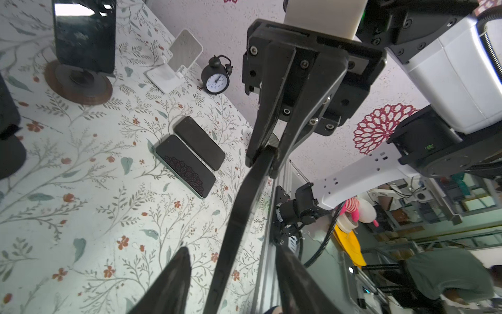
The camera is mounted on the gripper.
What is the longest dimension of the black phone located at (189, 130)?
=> 14.7 cm
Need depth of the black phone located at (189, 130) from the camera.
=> 44.8 cm
